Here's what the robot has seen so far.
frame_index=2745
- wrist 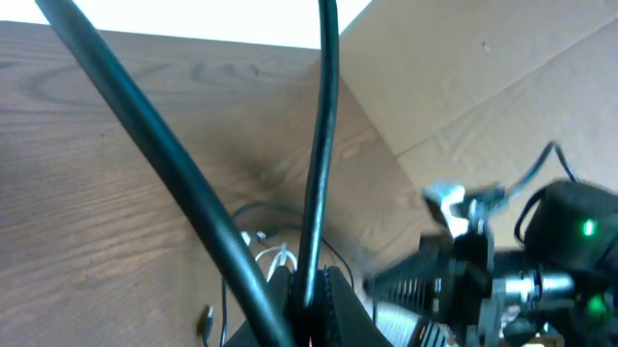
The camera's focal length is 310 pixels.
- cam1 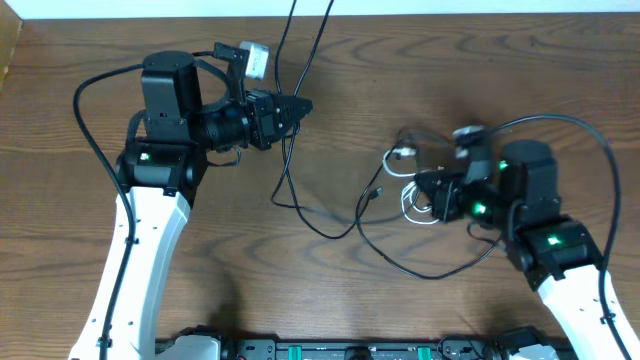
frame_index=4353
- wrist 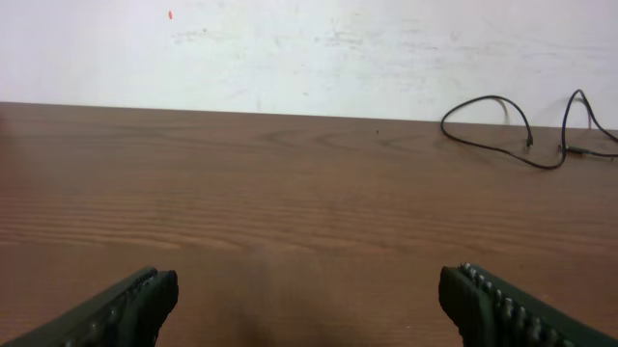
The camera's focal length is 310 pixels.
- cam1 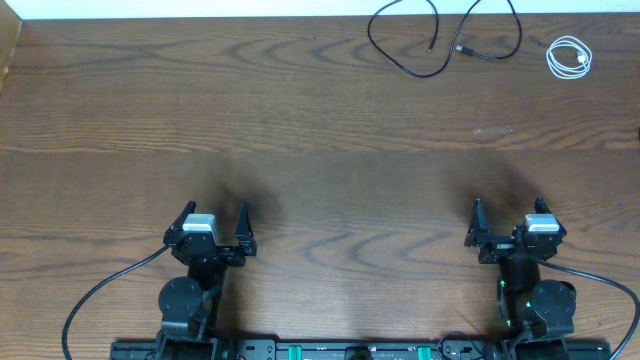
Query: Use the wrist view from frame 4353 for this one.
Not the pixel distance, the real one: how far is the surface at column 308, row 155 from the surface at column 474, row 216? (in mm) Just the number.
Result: 242
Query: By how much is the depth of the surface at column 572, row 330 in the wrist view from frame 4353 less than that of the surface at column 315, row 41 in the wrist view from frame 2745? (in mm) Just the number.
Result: 884
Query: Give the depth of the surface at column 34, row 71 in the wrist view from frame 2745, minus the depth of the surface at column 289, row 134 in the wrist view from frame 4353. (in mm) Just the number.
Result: -156
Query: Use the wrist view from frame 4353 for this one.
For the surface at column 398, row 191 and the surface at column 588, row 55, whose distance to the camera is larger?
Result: surface at column 588, row 55
